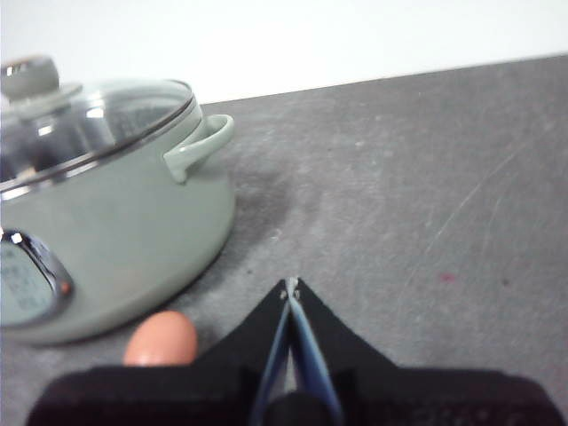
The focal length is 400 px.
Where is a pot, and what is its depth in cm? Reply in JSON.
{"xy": [119, 200], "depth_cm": 26.6}
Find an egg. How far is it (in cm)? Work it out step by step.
Location: (164, 341)
Edge pixels: (129, 339), (196, 337)
Apparent size = √((196 − 129)² + (339 − 337)²) = 67 px
Actual size ≈ 4.2 cm
Depth = focal length × actual size / apparent size = 400 × 4.2 / 67 = 25.1 cm
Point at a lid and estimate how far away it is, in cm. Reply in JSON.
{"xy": [59, 115], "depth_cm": 32.0}
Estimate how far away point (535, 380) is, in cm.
21.8
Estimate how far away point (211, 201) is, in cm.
33.1
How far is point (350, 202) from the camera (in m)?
0.405
